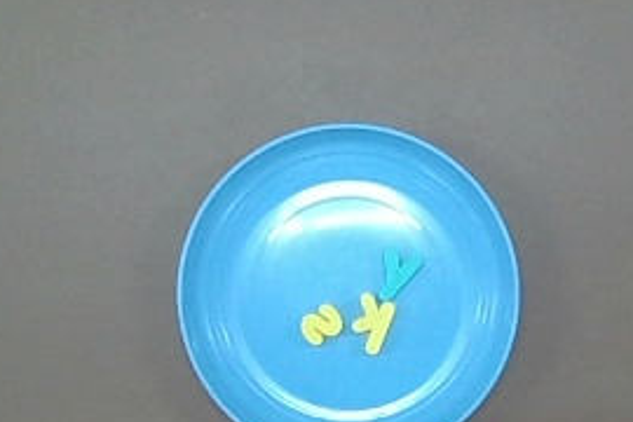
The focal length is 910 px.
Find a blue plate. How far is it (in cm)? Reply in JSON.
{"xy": [350, 277], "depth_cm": 54.2}
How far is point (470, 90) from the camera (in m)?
0.54
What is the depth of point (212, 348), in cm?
53.3
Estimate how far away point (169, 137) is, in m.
0.54
